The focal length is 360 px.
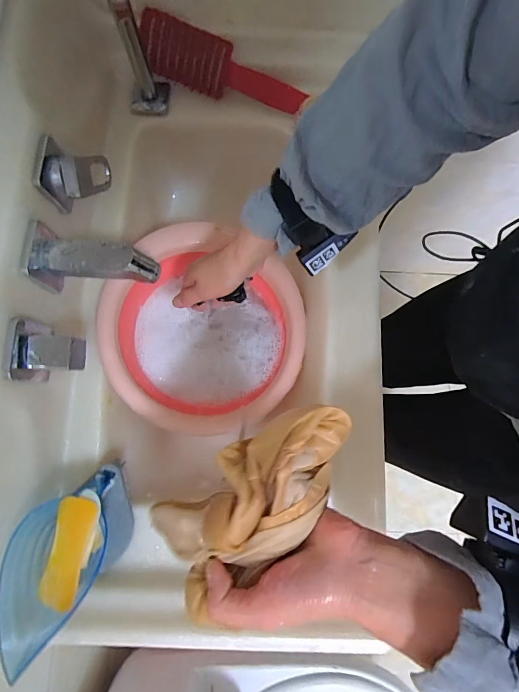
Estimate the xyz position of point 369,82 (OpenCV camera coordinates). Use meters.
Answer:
(0.080, -0.191, 0.260)

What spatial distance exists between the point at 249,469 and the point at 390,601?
4.58 inches

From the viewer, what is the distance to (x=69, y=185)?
15.45 inches

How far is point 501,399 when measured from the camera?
0.331 metres

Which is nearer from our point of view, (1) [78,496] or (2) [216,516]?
(2) [216,516]

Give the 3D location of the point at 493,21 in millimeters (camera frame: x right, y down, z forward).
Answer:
(133, -184, 203)

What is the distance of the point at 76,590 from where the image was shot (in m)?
0.353

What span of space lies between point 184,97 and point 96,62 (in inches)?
4.82

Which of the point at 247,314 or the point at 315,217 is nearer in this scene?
the point at 315,217

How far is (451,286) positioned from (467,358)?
0.328 metres

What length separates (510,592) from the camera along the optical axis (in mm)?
208

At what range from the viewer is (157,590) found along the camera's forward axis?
1.288 feet

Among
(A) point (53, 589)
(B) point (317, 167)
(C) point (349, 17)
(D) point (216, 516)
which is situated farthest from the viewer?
(C) point (349, 17)

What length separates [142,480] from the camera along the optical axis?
0.462 metres

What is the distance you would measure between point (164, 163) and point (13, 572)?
555mm

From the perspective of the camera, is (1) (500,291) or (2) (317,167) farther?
(1) (500,291)

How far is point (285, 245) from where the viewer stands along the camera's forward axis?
36.5 centimetres

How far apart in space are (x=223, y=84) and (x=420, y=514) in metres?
1.290

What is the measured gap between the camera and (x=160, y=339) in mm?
535

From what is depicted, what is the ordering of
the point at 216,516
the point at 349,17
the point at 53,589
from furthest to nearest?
the point at 349,17, the point at 53,589, the point at 216,516

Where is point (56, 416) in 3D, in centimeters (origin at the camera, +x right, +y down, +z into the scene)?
(-25.2, 8.8, 44.5)

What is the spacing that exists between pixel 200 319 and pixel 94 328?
0.496 ft

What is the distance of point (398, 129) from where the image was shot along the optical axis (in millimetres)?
266
